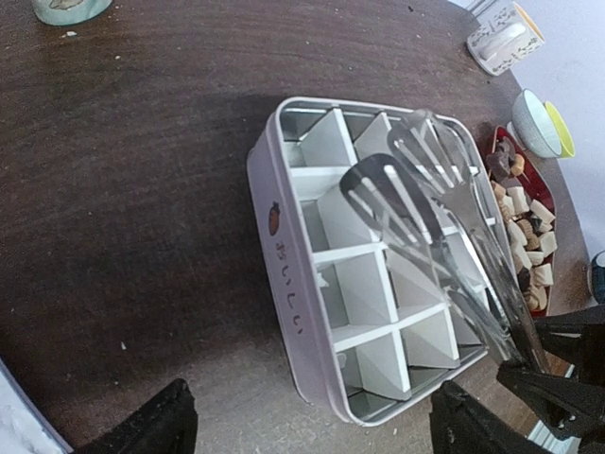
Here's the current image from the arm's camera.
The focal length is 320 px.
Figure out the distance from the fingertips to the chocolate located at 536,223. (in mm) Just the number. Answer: 367
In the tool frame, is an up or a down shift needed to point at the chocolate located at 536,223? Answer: down
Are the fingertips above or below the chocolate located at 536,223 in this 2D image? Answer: below
